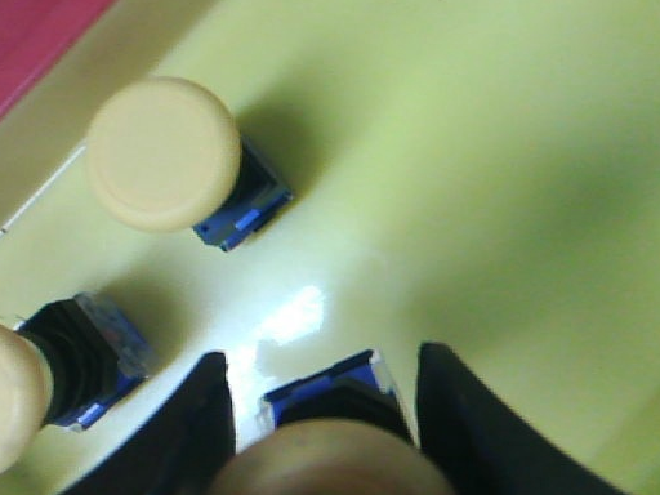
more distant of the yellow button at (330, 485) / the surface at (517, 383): the surface at (517, 383)
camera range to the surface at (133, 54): 23.3 cm
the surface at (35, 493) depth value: 23.0 cm
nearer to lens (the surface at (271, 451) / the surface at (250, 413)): the surface at (271, 451)
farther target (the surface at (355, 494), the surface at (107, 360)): the surface at (107, 360)
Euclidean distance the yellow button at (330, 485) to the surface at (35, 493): 19.2 cm
